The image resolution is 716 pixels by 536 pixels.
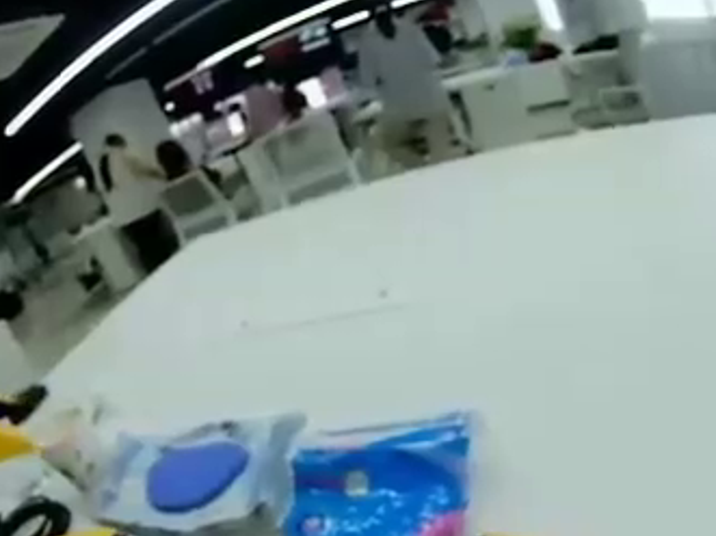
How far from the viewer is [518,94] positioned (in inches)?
112.88

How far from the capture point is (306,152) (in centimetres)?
263.0

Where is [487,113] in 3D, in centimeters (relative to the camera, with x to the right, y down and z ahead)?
(90.5, -106.4, 293.1)

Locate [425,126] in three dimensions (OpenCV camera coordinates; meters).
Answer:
(0.444, -0.907, 2.816)

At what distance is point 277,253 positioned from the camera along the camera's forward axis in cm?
85.3

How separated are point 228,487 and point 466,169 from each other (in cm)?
78.7

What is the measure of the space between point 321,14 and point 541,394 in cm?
521.3

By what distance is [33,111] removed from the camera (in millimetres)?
3724

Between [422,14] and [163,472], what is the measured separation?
5.70 m

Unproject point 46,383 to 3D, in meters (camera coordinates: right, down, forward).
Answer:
(-0.585, 0.208, 0.697)

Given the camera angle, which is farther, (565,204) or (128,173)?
(128,173)

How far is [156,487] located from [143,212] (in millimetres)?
3190

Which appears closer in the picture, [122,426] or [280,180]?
[122,426]

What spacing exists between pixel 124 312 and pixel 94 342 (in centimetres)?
11.1

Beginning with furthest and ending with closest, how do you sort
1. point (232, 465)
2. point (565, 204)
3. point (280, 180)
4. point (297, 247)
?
point (280, 180) → point (297, 247) → point (565, 204) → point (232, 465)

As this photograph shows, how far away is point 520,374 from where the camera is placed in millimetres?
349

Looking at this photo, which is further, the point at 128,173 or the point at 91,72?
the point at 91,72

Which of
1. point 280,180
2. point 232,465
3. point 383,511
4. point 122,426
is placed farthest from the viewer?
point 280,180

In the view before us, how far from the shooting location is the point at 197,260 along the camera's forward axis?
41.16 inches

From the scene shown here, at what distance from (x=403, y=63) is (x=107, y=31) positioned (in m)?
2.83

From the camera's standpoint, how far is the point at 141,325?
77.9 cm

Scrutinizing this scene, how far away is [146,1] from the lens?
3.26 meters

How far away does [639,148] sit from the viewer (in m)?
0.73
